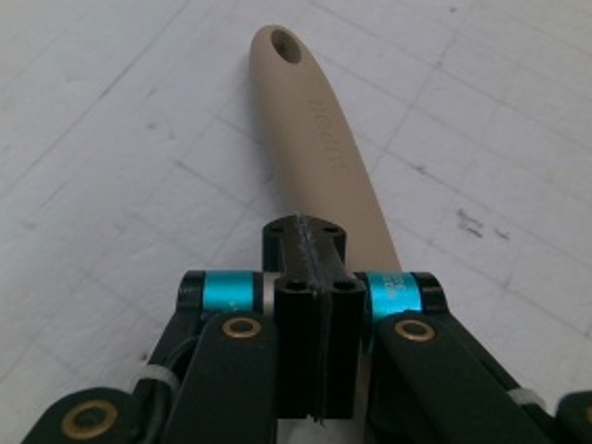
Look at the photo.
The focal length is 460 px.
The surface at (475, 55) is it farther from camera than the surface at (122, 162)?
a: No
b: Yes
b

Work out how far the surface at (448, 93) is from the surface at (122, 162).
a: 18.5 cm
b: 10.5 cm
b

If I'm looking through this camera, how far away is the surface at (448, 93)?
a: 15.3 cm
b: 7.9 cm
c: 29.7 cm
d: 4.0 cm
a

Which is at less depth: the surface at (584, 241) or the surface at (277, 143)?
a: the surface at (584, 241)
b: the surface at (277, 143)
b

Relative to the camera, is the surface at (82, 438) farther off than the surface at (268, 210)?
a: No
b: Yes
a

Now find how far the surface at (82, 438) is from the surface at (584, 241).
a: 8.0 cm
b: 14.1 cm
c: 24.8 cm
b

